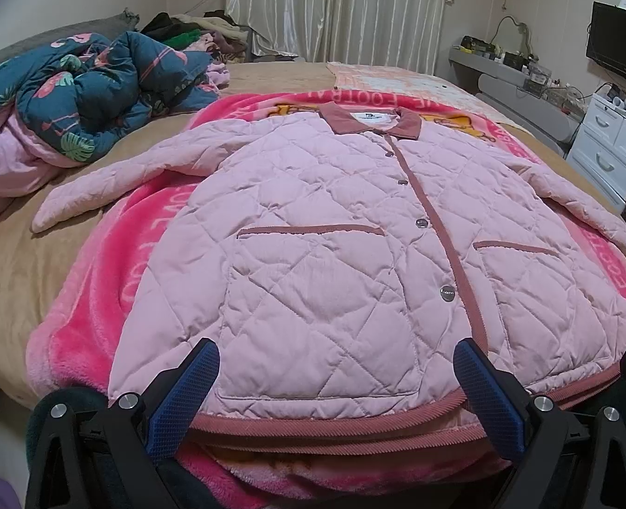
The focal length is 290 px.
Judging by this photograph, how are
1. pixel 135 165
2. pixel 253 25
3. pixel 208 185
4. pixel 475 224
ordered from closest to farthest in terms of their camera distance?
pixel 475 224 → pixel 208 185 → pixel 135 165 → pixel 253 25

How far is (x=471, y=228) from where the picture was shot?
298 millimetres

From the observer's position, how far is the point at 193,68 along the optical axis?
29.81 inches

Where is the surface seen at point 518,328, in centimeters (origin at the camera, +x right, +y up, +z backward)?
(17.8, -6.4, -19.6)

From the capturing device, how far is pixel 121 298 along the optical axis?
249 mm

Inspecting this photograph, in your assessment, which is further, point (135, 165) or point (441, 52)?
point (441, 52)

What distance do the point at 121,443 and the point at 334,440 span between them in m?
0.163

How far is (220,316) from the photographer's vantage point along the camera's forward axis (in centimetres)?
21.4

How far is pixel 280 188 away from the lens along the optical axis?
35.2 centimetres

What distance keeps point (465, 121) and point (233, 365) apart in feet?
2.838

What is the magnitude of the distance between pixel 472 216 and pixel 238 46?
2.511 m

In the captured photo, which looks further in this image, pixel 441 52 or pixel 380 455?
pixel 441 52

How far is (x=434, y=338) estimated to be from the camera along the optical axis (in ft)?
0.668

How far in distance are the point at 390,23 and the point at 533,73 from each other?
141.6 centimetres

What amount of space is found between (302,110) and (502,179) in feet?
1.706

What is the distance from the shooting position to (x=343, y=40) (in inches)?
85.66

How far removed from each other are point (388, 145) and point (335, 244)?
0.314 m

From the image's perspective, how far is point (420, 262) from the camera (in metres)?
0.252

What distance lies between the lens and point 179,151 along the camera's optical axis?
416 mm

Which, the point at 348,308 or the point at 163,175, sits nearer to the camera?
the point at 348,308

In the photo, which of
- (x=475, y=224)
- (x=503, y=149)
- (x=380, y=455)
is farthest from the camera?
(x=503, y=149)

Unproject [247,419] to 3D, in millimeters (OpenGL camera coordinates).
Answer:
(-47, -113, -171)

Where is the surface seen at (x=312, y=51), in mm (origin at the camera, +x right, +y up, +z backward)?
(-46, 1921, -2224)
